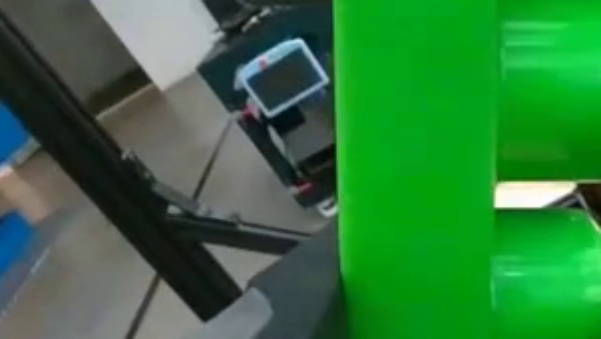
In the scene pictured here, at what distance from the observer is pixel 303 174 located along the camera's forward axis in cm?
289.9

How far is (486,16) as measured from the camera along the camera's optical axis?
0.070 metres

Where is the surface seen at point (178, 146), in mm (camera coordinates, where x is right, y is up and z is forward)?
(-819, 169, 4734)

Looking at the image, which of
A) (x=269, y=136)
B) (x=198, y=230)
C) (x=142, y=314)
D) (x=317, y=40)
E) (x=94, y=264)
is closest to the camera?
(x=198, y=230)

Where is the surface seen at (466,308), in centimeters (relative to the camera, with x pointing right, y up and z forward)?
(2.0, -1.7, 7.8)

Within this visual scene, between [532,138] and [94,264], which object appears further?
[94,264]

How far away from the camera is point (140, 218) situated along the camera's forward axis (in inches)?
22.39

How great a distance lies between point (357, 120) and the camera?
75 mm

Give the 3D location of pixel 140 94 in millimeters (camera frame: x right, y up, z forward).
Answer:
(-1229, 602, 5404)

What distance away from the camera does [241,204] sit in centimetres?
354.3

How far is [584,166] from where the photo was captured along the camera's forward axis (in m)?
0.083

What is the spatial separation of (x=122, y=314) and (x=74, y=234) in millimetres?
1709

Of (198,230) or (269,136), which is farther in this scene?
(269,136)

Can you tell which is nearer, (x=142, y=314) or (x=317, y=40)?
(x=317, y=40)

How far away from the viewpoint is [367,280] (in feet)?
0.258

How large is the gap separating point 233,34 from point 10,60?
2.226m

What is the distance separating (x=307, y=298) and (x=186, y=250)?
0.520 m

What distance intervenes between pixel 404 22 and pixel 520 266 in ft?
0.121

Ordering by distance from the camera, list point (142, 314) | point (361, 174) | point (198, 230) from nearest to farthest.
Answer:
point (361, 174), point (198, 230), point (142, 314)

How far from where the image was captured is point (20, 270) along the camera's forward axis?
4.346 metres

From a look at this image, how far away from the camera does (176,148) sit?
471.6 cm

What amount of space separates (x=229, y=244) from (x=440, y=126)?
20.20 inches

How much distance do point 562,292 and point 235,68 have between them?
261.7cm
